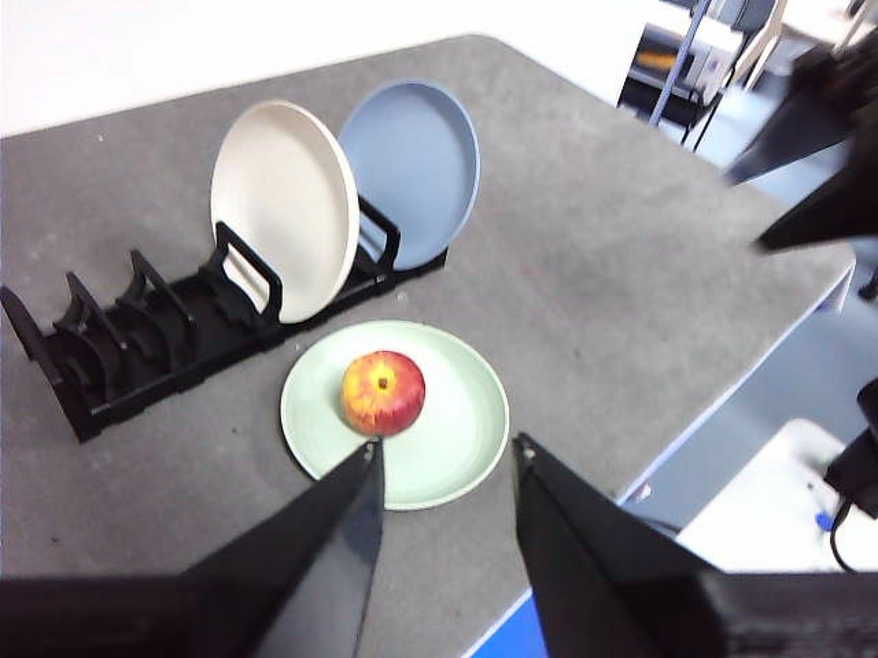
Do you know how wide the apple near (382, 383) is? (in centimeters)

6.9

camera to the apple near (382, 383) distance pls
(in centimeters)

51.3

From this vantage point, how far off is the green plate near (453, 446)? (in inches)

21.7

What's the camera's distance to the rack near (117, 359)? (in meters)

0.535

